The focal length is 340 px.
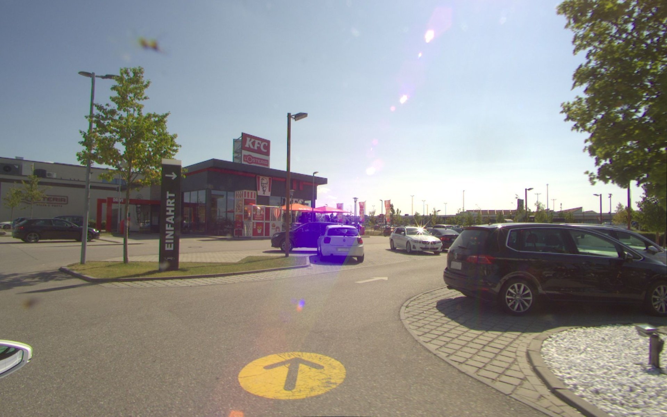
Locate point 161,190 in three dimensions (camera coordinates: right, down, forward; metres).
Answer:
(-19.10, -2.60, 37.77)

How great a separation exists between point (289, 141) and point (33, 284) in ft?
31.1

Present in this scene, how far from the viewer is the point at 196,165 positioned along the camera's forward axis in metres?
32.1

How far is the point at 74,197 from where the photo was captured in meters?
51.2

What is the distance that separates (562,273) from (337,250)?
8.13m

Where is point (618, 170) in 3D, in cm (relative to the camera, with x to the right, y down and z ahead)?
(282, -43, 338)

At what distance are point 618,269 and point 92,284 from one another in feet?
34.7

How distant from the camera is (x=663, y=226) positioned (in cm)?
2308

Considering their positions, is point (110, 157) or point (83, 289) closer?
point (83, 289)

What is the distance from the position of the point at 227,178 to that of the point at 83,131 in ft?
74.6

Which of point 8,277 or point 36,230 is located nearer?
point 8,277

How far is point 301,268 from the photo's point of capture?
11.5 meters

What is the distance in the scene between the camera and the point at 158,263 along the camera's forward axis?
437 inches

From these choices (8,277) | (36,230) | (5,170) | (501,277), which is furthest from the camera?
(5,170)

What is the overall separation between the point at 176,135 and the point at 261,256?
18.6ft

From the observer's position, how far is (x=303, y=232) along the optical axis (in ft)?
59.8

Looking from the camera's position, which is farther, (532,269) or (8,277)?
(8,277)

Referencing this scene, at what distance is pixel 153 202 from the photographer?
3658cm

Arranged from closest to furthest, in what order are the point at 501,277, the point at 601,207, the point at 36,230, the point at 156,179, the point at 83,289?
the point at 501,277 → the point at 83,289 → the point at 156,179 → the point at 36,230 → the point at 601,207

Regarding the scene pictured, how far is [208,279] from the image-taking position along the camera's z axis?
348 inches

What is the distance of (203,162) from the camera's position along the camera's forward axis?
3097 cm

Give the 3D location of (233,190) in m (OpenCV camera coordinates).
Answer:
(-9.71, -2.26, 33.16)

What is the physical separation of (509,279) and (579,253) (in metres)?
1.47
